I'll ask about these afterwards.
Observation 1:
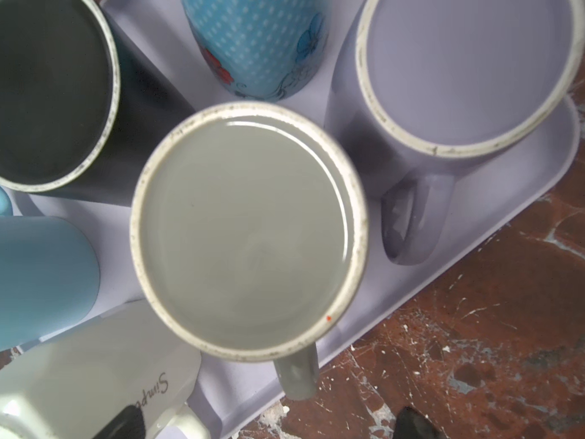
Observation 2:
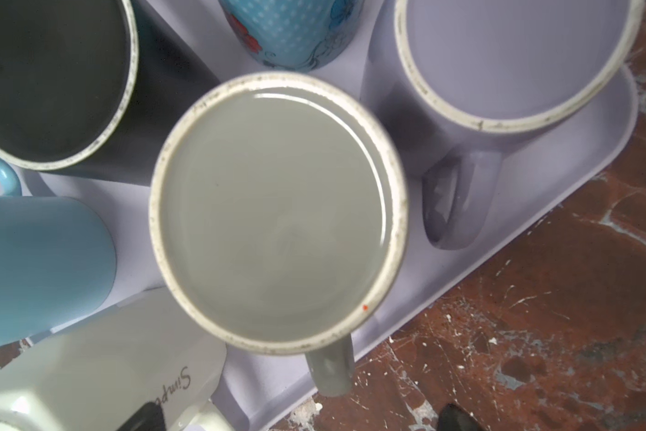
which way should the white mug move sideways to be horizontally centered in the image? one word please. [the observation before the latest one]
right
